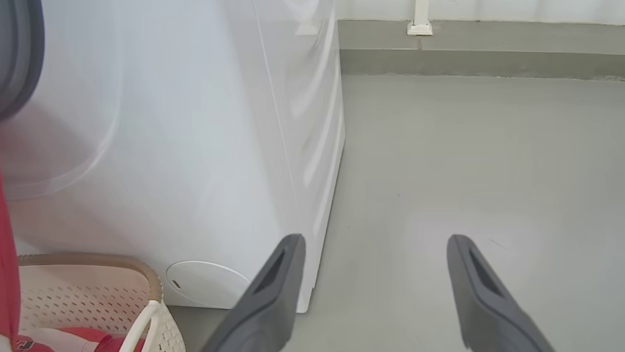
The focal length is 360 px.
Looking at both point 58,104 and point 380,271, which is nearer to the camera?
point 58,104

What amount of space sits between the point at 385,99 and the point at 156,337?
28.83 inches

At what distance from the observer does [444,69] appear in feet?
3.183

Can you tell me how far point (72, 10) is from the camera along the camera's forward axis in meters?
0.271

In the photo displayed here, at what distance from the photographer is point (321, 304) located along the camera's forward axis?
1.605 feet

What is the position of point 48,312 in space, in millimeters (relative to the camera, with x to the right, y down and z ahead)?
(-323, 168, 464)

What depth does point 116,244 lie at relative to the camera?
40.1 centimetres

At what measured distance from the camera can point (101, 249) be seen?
16.19 inches

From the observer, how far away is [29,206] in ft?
1.258

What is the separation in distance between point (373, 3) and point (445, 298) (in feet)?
2.967

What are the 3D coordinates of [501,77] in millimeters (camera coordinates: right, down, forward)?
(506, -269, 946)

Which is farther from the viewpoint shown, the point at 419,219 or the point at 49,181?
the point at 419,219

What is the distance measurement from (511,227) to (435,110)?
0.379m

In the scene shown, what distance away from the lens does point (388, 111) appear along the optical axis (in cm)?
86.4

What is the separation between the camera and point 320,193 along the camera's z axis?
0.527 m

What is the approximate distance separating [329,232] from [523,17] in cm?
94.4

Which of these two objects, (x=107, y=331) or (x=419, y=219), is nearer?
(x=107, y=331)
